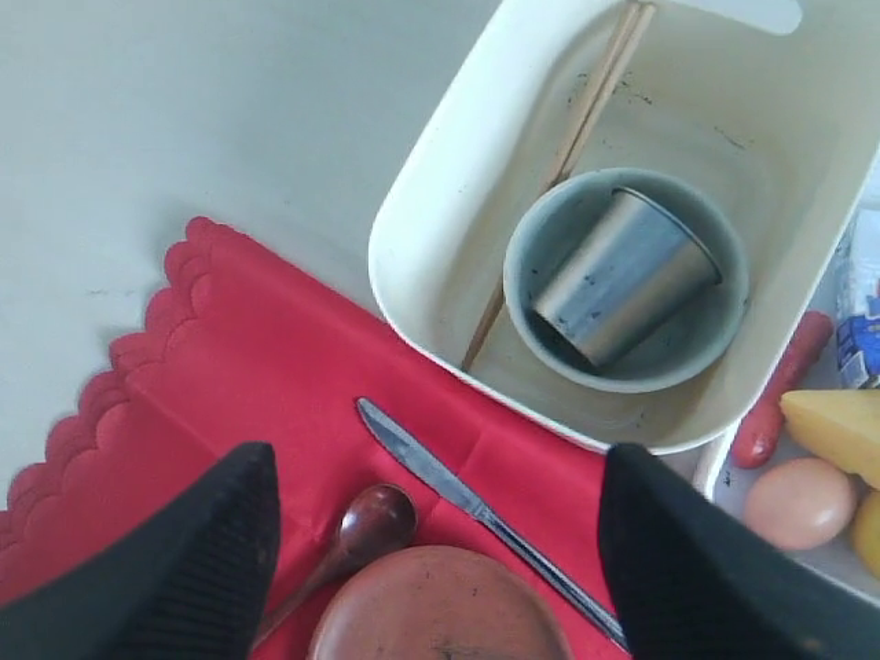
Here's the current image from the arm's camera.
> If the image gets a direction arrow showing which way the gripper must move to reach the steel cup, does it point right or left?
right
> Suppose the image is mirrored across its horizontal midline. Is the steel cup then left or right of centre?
right
